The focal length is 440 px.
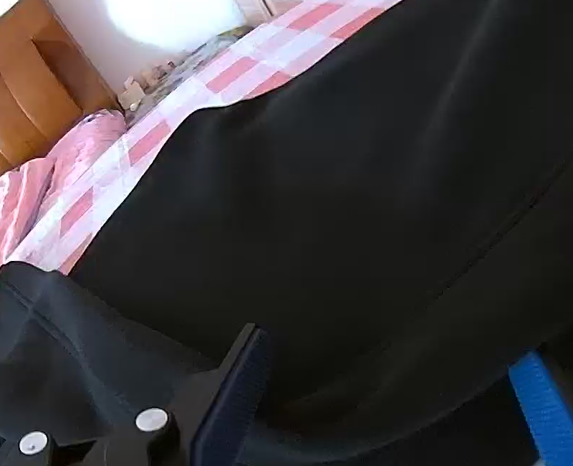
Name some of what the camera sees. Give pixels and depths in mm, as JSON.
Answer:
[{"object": "black soft pants", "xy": [428, 151], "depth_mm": 176}]

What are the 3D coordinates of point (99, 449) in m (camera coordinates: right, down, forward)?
(-0.042, 0.045, 0.080)

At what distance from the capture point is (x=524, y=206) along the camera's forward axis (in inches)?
5.37

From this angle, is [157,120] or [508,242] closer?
[508,242]

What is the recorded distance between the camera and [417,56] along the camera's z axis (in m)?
0.23

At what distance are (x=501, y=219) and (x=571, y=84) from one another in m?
0.07

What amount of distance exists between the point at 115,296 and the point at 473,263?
0.19 m

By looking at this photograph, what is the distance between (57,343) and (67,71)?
5.021ft

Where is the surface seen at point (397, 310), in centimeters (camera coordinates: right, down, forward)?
(3.7, 2.7, 14.6)

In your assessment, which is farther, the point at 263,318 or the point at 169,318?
the point at 169,318

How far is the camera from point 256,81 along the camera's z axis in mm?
386

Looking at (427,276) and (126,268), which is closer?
(427,276)

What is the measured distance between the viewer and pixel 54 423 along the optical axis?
20.1cm

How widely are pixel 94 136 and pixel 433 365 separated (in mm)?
1286

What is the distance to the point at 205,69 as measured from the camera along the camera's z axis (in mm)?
506

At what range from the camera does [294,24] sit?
1.478 feet

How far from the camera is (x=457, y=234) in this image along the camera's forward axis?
0.486ft

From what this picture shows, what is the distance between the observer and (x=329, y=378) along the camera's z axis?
0.14 metres
